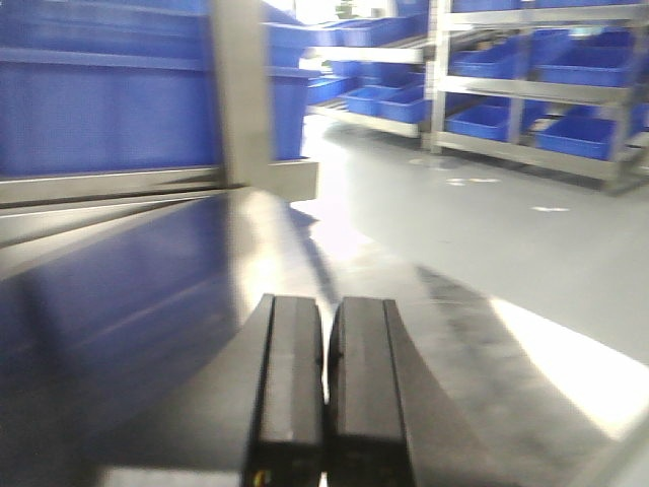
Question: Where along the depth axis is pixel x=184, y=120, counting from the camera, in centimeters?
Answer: 65.8 cm

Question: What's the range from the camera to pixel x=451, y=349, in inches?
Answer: 13.2 in

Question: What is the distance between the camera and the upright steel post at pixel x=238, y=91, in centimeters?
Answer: 65.5 cm

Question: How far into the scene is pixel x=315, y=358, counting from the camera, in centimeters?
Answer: 9.3 cm

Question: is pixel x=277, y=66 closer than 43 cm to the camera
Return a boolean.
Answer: False

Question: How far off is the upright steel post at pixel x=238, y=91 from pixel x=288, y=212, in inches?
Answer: 6.8 in

